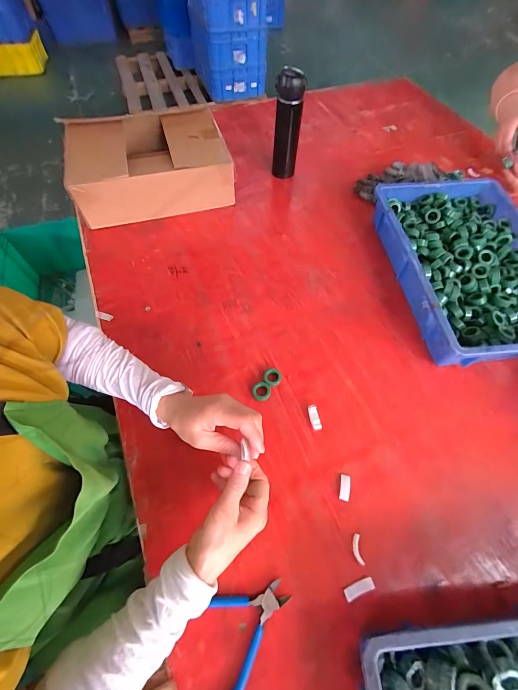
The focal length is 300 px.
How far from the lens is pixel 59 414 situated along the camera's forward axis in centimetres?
34.7

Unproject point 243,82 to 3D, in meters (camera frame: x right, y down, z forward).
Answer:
(-0.110, -1.873, 2.163)

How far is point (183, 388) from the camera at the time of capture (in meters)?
0.422

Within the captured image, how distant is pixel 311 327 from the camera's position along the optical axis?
0.584 meters

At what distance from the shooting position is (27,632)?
26.9cm

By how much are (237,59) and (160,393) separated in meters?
2.605

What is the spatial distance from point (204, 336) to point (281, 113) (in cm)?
54.9

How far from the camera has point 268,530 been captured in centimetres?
41.8

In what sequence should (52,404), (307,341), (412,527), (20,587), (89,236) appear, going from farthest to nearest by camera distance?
(89,236) → (307,341) → (412,527) → (52,404) → (20,587)

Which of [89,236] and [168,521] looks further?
[89,236]

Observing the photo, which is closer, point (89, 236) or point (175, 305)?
point (175, 305)

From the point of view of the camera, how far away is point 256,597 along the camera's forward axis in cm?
37.7

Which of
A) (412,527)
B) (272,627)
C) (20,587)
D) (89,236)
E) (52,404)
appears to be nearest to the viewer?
(20,587)

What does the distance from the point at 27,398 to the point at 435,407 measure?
1.877 ft

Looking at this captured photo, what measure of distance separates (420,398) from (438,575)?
24.9 cm

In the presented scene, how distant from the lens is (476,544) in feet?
1.370

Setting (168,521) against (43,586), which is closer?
(43,586)

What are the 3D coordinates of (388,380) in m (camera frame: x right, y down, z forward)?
(0.227, 0.063, 0.533)

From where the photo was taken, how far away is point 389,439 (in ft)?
1.598

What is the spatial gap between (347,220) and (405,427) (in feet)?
1.693

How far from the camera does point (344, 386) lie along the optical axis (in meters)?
0.522

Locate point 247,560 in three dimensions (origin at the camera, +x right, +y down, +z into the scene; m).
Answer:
(-0.015, 0.286, 0.402)

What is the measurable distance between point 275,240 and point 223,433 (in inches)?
18.97
